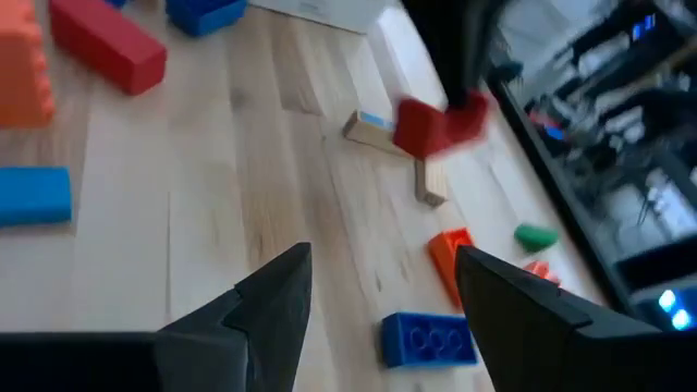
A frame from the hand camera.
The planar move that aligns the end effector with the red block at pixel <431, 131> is 32 millimeters to the right and 22 millimeters up.
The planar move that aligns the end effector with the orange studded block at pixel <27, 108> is 184 millimeters to the left and 35 millimeters up.
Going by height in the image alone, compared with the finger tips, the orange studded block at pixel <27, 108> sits higher.
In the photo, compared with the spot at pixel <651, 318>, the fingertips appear higher.
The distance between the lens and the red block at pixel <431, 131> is 196 millimeters.
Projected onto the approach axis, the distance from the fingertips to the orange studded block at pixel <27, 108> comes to 93 millimeters.
